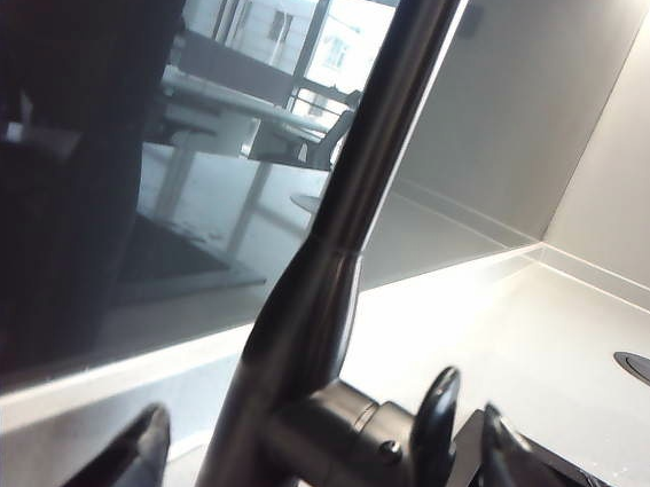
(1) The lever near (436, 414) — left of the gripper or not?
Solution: no
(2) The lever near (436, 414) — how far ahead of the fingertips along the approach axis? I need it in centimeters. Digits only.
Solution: 2
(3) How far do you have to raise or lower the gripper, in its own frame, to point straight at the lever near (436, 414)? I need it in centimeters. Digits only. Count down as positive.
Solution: 2
